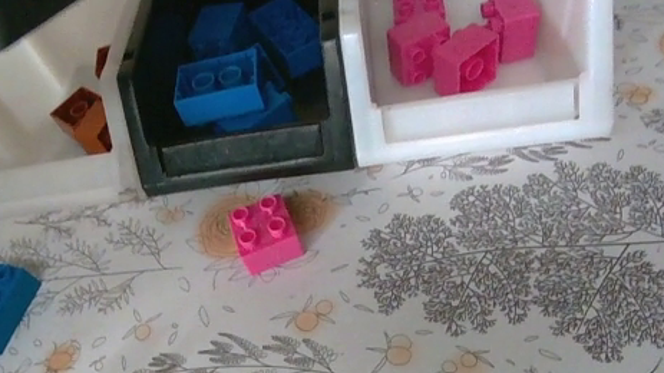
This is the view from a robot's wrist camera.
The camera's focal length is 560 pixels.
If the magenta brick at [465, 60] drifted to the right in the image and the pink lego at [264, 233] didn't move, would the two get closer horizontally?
No
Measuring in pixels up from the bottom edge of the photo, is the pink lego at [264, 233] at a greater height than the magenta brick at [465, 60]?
No
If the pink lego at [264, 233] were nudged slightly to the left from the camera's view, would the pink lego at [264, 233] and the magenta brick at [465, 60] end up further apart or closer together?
Further apart
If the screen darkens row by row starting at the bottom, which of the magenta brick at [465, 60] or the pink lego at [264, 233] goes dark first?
The pink lego
